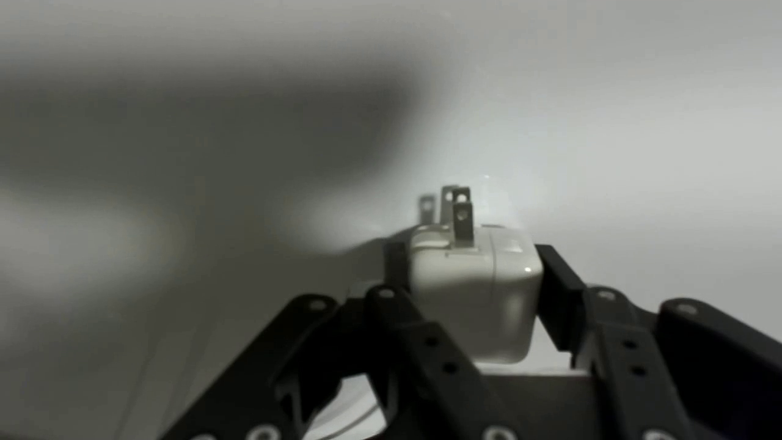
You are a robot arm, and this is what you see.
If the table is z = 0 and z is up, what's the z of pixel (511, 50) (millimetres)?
It's 0 mm up.
